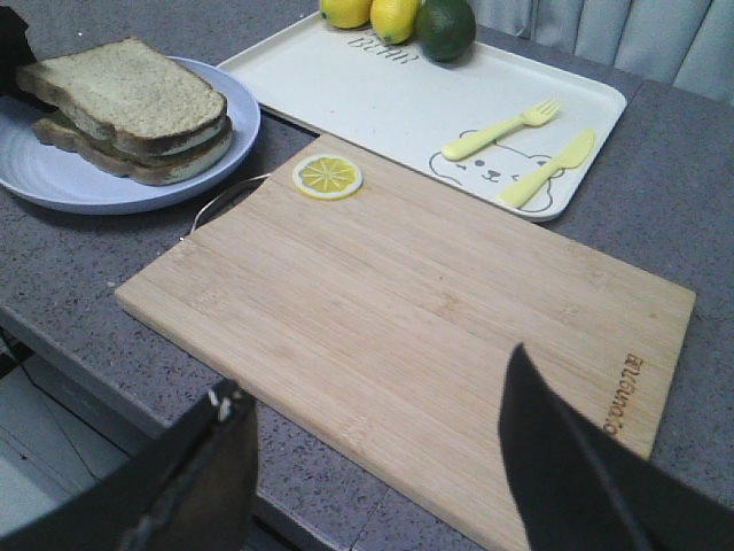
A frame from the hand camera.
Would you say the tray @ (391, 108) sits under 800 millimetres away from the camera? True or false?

true

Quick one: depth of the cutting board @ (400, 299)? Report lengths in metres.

0.38

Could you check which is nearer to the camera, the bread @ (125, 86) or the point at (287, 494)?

point at (287, 494)

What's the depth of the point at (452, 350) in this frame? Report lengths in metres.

0.36

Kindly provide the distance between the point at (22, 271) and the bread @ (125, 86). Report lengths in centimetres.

17

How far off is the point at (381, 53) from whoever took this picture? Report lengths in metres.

0.66

